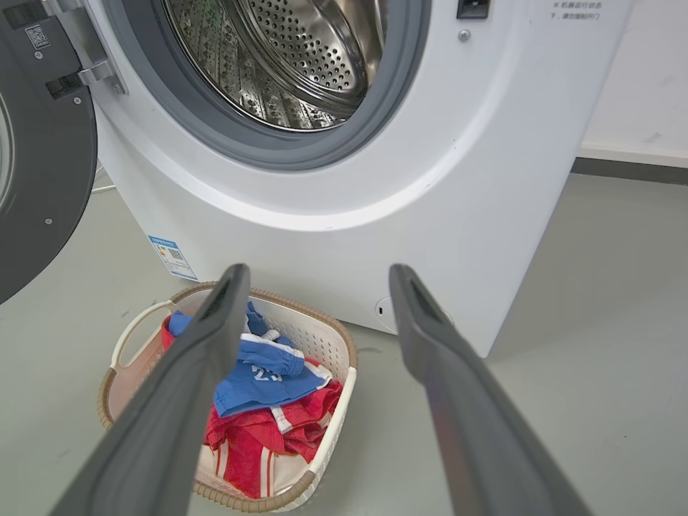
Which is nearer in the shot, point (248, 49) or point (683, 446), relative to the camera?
point (683, 446)

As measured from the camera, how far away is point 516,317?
63.5 centimetres

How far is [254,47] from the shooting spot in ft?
2.268

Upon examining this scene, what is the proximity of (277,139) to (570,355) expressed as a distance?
550 millimetres

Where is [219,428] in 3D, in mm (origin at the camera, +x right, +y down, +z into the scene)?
(-149, 205, 412)

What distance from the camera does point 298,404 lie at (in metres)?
0.452

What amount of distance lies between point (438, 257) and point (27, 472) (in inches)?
26.69

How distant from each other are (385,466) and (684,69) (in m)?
0.903

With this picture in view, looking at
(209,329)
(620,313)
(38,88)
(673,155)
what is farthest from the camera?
(673,155)

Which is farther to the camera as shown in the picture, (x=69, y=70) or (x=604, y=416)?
(x=604, y=416)

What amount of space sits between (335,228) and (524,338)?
38.6 centimetres

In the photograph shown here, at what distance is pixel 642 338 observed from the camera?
592 millimetres

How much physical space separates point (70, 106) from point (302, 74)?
0.463 metres

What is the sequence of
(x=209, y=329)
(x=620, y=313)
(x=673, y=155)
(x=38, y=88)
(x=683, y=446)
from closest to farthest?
(x=209, y=329)
(x=38, y=88)
(x=683, y=446)
(x=620, y=313)
(x=673, y=155)

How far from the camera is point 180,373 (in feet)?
0.236

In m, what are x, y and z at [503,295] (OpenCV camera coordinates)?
(0.189, 0.045, 0.440)

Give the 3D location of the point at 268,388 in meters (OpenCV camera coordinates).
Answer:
(-0.097, 0.167, 0.446)

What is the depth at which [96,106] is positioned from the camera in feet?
1.411

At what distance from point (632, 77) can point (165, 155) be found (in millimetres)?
893

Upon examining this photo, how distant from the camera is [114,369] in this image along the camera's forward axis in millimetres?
429

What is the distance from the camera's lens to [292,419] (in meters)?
0.429

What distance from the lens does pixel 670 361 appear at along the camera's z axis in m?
0.562

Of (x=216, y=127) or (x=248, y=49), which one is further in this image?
(x=248, y=49)
